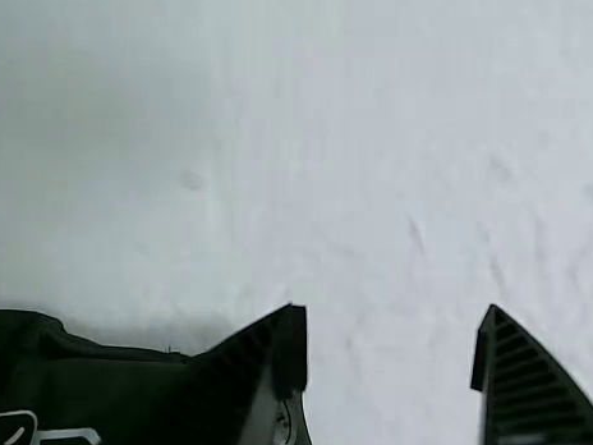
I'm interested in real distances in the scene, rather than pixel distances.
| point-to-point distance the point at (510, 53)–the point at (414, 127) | 1.9 in. |
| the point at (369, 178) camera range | 9.6 in. |
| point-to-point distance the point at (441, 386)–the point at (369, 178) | 3.8 in. |
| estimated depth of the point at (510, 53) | 9.3 in. |
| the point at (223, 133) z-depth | 9.9 in. |
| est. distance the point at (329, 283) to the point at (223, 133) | 3.1 in. |
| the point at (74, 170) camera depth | 10.2 in. |
